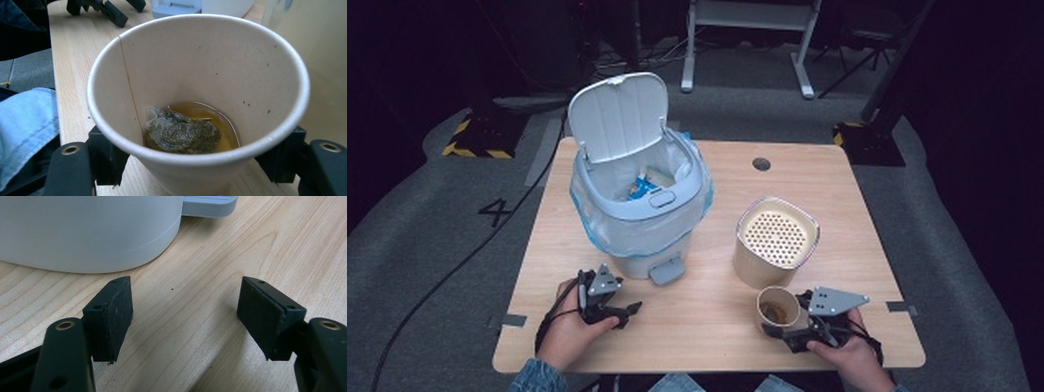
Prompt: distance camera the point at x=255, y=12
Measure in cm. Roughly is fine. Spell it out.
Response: Thirty centimetres.

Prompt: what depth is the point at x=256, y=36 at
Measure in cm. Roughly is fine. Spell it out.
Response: Eight centimetres.

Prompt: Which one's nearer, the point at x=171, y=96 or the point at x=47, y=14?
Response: The point at x=171, y=96.

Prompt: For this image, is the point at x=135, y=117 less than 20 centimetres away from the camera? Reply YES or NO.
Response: YES.

